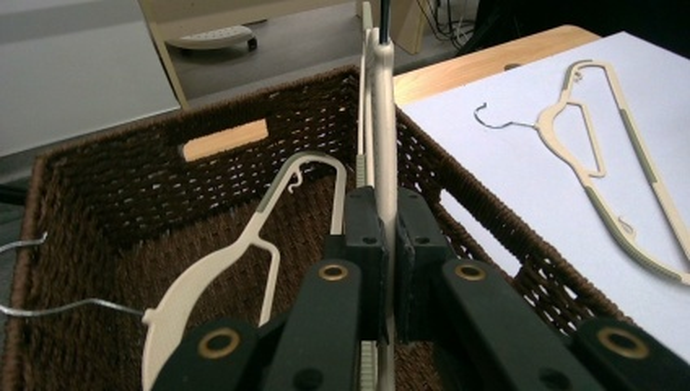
Measured from the camera, the farther of the spot at x=428, y=220 and the wicker basket at x=106, y=188 is the wicker basket at x=106, y=188.
Measured from the camera, the farther of the spot at x=129, y=375 and the spot at x=308, y=28 is the spot at x=308, y=28.
Measured from the camera, the farther of the spot at x=132, y=196 and the spot at x=319, y=52 is the spot at x=319, y=52.
Measured from the camera, the farther of the spot at x=461, y=276 and the spot at x=305, y=64 is the spot at x=305, y=64.
Measured point to point, the wicker basket at x=106, y=188 and the spot at x=319, y=52 are 67.5 in apart.
